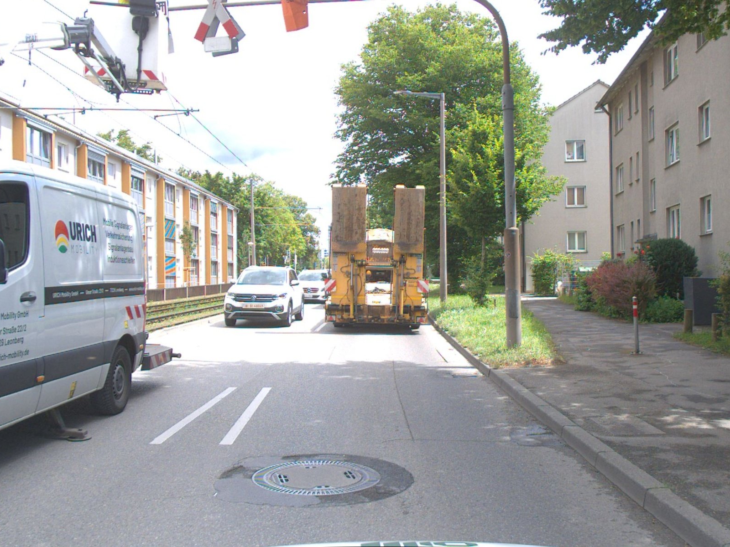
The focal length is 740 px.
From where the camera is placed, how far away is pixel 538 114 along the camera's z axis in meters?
38.6

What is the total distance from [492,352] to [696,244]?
42.6 ft

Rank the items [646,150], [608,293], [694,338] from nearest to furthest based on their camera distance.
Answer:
[694,338] → [608,293] → [646,150]

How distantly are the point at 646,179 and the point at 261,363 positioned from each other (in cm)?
2125

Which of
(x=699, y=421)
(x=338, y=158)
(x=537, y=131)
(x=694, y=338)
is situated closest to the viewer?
(x=699, y=421)

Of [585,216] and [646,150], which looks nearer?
[646,150]

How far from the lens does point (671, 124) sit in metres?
24.7

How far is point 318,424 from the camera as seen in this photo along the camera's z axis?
24.1 ft

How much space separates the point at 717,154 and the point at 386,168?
22951 mm

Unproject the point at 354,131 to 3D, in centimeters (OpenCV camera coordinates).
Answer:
(-61, -798, 4341)

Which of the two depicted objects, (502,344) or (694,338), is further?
(694,338)

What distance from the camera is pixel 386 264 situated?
28.6 m

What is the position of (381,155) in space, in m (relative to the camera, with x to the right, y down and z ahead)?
(0.90, -6.00, 39.24)

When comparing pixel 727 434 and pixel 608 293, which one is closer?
pixel 727 434

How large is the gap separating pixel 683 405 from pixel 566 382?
1.88 metres

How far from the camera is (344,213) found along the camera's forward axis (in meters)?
17.4

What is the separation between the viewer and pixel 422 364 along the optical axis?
1218 centimetres

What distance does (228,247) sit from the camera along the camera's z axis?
246 ft

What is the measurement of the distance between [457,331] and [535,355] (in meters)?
5.04

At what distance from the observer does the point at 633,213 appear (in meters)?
30.5

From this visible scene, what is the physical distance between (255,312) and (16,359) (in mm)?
13898

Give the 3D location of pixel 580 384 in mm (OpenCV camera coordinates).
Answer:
(2652, 1312, 9033)

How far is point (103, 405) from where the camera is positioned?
753 cm
